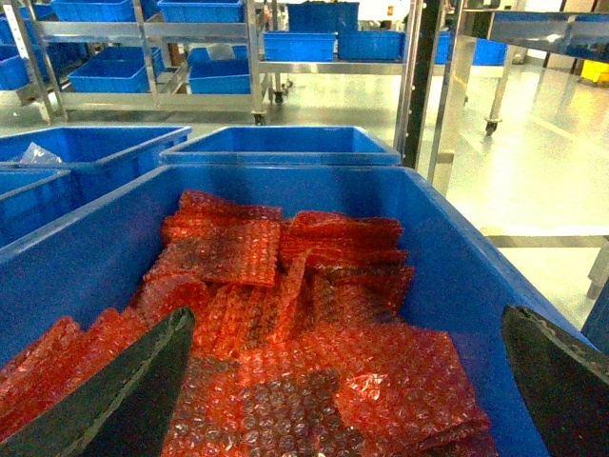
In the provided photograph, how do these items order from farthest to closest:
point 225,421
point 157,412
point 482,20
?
point 482,20
point 225,421
point 157,412

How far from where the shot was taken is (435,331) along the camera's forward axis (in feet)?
0.990

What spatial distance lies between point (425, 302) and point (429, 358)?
0.348 feet

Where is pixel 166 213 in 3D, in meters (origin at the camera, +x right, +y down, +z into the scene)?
(-0.188, -0.031, 0.498)

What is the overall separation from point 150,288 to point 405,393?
0.263 metres

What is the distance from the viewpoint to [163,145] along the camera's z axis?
77.8cm

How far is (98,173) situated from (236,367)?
421 millimetres

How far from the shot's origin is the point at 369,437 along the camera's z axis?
215 millimetres

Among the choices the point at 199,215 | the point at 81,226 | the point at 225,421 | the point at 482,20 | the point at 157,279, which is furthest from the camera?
the point at 482,20

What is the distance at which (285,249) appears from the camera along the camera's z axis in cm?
43.7

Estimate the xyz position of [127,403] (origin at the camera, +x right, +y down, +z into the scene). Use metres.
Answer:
(-0.034, 0.030, 0.070)

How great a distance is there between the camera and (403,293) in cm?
43.7

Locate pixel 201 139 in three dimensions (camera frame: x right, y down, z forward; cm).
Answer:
(-20.6, -18.3, 71.6)

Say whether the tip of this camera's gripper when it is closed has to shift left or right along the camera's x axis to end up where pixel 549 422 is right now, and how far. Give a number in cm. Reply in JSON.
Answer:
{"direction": "right", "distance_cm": 4.4}

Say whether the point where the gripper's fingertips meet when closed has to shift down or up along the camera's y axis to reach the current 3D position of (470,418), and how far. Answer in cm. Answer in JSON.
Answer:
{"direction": "down", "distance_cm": 8.4}

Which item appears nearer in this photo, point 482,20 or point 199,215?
point 199,215

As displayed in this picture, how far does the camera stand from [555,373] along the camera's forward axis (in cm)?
8.2

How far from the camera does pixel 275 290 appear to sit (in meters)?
0.382

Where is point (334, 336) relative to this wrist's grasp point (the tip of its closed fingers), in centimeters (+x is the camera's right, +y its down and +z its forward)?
(0.8, 5.2, 18.9)

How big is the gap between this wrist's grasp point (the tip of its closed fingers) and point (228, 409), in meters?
0.171

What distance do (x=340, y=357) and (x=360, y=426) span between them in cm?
5.4

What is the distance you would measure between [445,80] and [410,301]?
50.6 cm

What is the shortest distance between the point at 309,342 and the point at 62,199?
1.328 feet

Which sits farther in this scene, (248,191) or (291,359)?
(248,191)

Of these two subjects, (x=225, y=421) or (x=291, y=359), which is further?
(x=291, y=359)

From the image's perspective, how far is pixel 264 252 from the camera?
0.418m

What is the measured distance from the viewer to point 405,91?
754 millimetres
